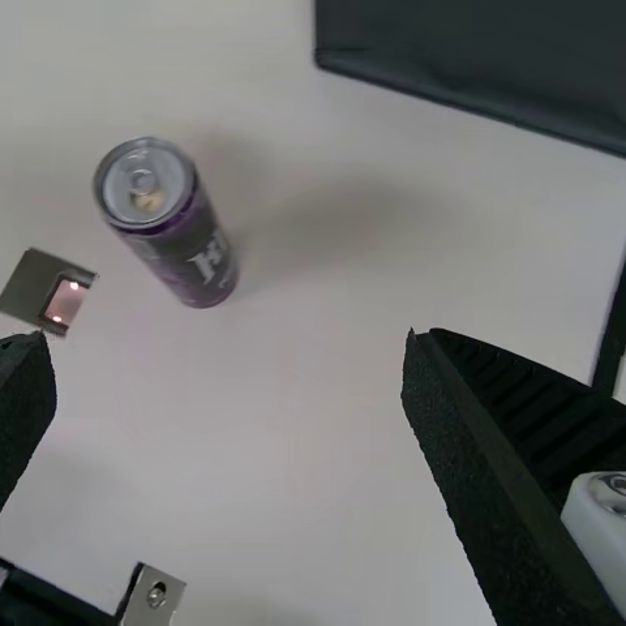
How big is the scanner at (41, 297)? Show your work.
Physical span ≈ 6.0 cm
Endpoints: (29, 323), (62, 258)
Span in pixels = √((62 − 29)² + (323 − 258)²) = 73 px
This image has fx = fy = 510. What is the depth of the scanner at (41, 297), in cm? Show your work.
Depth = focal length × physical span ÷ span in pixels = 510 × 6.0 ÷ 73 = 41.9 cm
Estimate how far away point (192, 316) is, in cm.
40.3
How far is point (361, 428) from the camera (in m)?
0.370
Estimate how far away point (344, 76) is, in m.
0.444
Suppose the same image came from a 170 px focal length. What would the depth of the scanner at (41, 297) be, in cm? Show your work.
Depth = focal length × physical span ÷ span in pixels = 170 × 6.0 ÷ 73 = 14.0 cm
